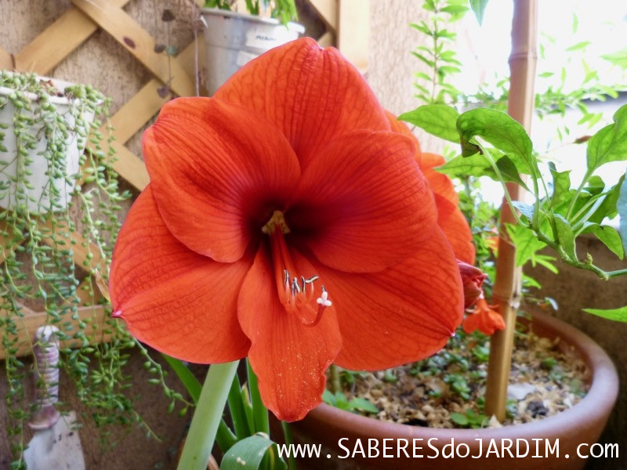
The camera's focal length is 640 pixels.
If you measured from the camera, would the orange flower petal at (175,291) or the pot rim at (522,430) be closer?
The orange flower petal.

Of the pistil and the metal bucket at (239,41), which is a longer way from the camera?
The metal bucket.

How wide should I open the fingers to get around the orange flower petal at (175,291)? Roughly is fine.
Approx. 7 cm.

